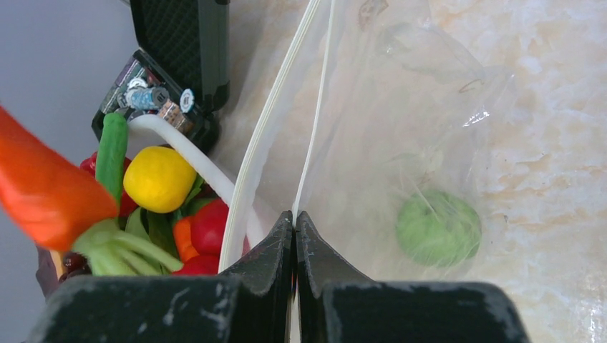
Question: Which image half, left or right, should the arm drop a lid in so it is on the other side from the red pepper located at <201, 264>?
Answer: right

Question: If the photo were rotated 90 degrees clockwise, which would be further left: the long green pod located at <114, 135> or the red pepper located at <201, 264>?
Answer: the red pepper

Question: Which side of the image centre is crowded by the long green pod, left or right?
Answer: left

Question: Is the horizontal gap from the yellow lemon to the right edge bigger than half the image width?
Answer: yes

Question: Which side edge, right or left, would the yellow lemon leave the frame through if it took the shortest horizontal path out?
Answer: left

